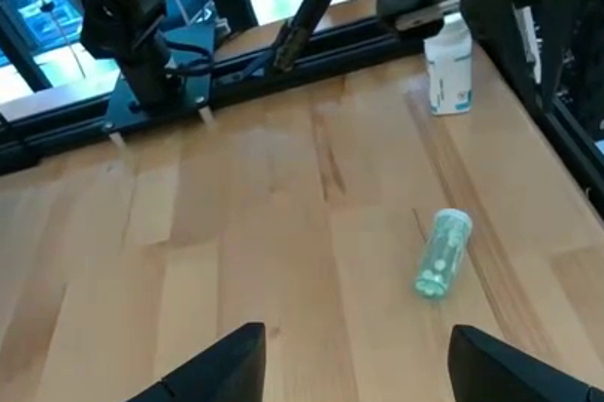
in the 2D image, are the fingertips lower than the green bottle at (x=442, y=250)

yes

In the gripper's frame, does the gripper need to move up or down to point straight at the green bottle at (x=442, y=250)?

down

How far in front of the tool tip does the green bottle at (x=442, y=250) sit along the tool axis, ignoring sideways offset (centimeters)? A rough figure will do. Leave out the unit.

21

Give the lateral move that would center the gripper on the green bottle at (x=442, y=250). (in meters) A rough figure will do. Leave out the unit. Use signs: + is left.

-0.07

